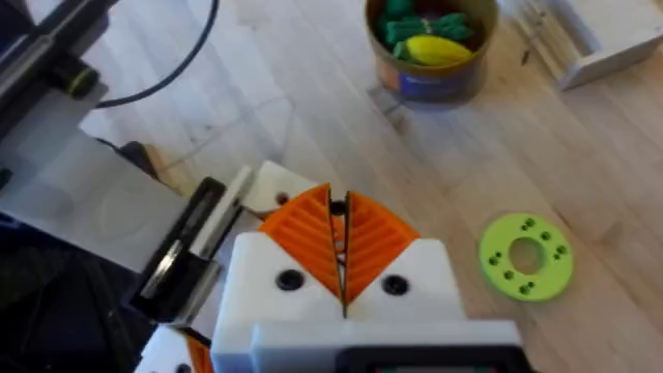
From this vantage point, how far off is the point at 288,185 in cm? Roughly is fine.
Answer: 29 cm
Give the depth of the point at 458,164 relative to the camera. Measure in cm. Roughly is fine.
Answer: 45 cm
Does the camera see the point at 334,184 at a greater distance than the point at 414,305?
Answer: Yes
